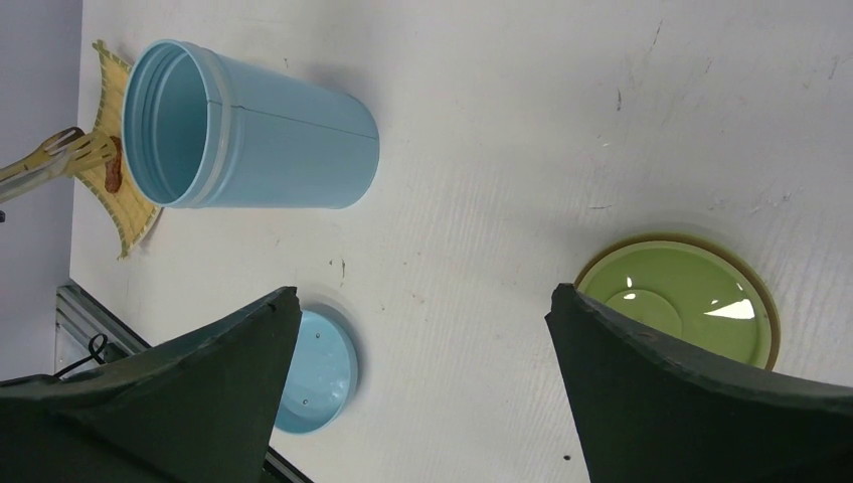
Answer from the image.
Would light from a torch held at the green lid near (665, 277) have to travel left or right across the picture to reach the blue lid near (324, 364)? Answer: left
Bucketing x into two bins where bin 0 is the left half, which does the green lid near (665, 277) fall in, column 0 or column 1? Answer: column 1
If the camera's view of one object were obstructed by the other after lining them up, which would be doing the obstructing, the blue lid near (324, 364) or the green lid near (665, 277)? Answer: the green lid
